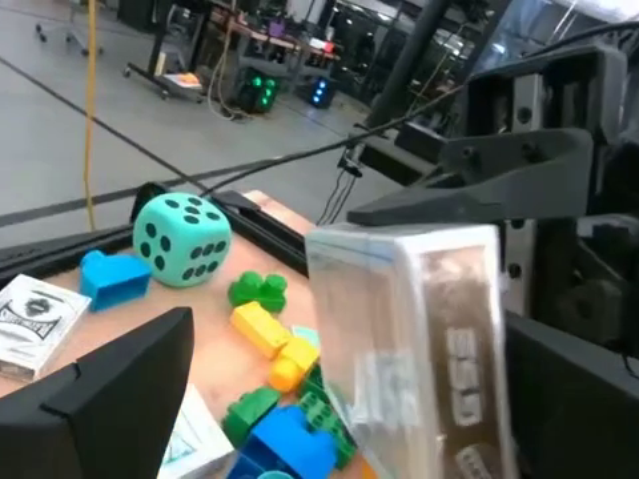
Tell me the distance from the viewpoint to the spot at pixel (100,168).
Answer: About 241.4 cm
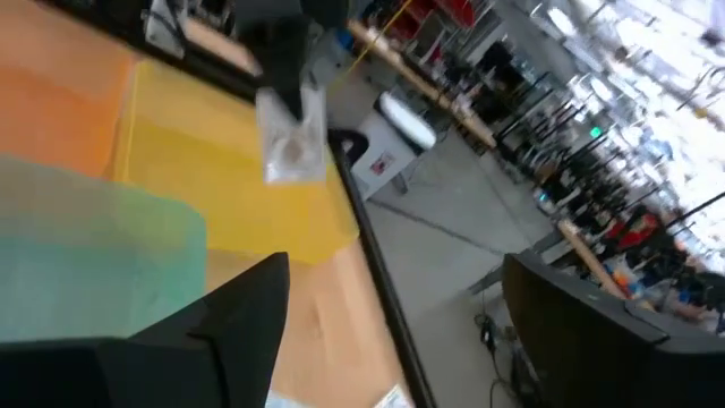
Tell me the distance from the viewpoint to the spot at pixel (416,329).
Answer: About 194.7 cm
